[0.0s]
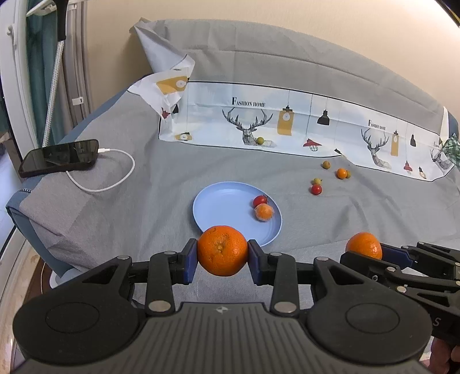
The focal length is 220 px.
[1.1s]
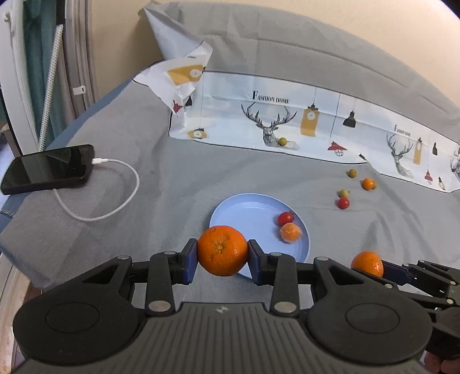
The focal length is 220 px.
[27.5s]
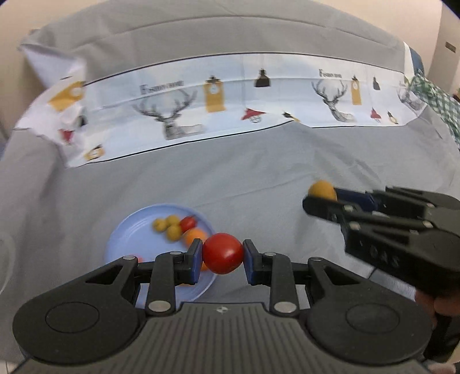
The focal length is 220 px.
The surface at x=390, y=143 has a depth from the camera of 61.5 centimetres.
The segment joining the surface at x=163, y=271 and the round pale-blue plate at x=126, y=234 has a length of 31.3 centimetres.
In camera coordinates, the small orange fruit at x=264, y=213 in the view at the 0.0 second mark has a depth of 45.7 centimetres.
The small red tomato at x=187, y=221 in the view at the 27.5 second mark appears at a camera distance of 36.3 centimetres.
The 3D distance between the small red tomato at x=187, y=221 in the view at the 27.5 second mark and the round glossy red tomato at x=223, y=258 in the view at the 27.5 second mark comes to 24.3 centimetres.
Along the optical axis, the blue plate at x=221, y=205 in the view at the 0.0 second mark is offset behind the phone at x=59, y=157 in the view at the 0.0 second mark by 20.7 centimetres.
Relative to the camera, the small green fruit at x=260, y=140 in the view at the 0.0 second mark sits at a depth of 73.7 centimetres.
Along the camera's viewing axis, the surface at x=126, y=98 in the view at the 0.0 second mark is 50.3 centimetres out.
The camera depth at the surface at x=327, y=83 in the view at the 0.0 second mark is 68.6 centimetres.
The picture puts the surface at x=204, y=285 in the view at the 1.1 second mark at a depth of 32.1 centimetres.
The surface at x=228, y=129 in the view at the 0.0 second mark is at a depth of 76.9 centimetres.
